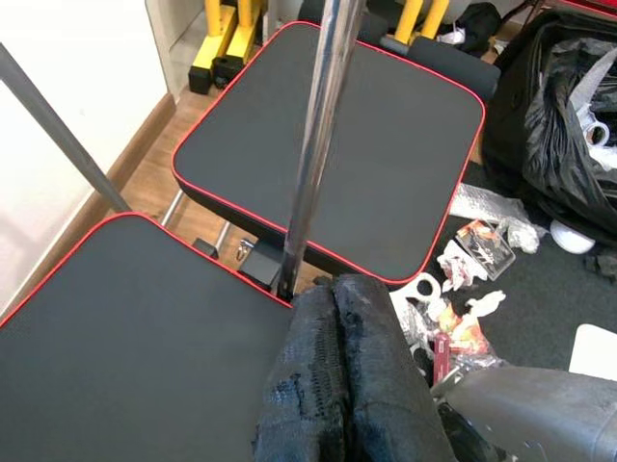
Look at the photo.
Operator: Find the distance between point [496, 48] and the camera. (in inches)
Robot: 48.4
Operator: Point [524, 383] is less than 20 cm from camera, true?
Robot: no
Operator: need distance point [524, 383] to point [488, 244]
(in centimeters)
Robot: 57.4
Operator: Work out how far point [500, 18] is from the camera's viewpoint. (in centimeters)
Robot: 115.8
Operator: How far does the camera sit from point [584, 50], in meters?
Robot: 0.840
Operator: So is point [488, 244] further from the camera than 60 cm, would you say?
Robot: yes
